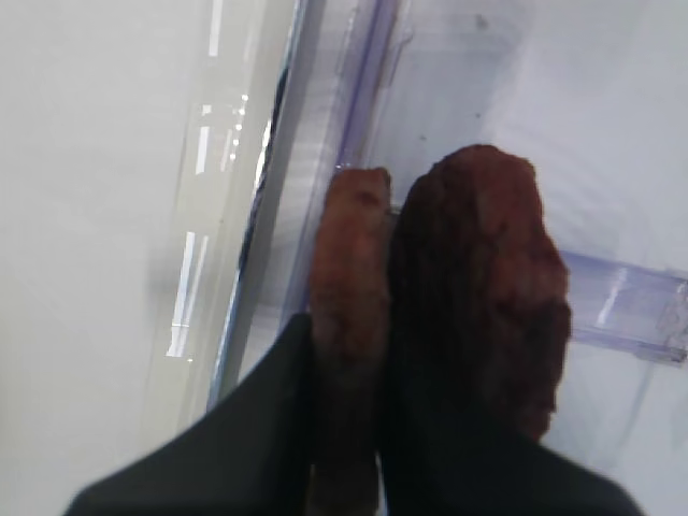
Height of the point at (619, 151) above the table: 0.0 centimetres
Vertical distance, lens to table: 17.7 centimetres
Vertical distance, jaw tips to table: 6.7 centimetres
